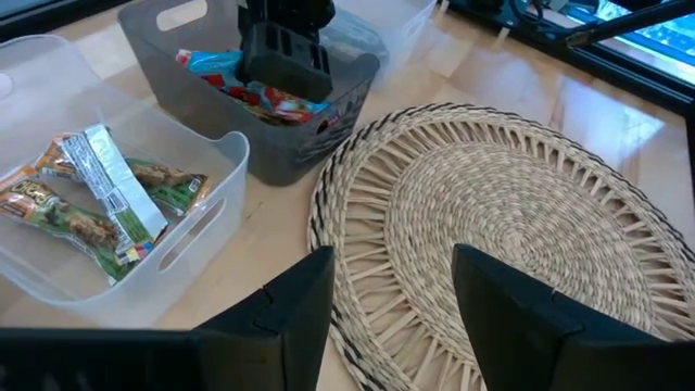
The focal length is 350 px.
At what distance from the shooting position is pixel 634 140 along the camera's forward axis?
470mm

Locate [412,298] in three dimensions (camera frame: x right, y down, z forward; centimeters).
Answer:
(4.7, 7.6, 27.0)

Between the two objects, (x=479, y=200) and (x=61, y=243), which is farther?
(x=479, y=200)

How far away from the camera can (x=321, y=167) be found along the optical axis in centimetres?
33.5

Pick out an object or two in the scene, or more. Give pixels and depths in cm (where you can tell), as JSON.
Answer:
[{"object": "clear bin", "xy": [164, 232]}, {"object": "woven mat", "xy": [510, 185], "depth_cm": 36.5}]

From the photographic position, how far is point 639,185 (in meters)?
0.42

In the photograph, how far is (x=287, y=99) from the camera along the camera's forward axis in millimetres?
315

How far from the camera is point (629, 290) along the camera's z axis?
315 mm

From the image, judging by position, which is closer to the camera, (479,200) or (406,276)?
(406,276)

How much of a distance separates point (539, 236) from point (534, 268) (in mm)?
38

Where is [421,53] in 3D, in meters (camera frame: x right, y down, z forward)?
(0.100, -0.204, 0.491)

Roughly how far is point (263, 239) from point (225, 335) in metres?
0.25

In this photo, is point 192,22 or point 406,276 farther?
point 192,22

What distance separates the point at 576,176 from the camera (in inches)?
15.37

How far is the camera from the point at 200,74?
286 millimetres

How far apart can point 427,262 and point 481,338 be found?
21.1cm

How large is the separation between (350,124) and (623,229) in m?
0.30

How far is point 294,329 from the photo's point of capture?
0.07 meters
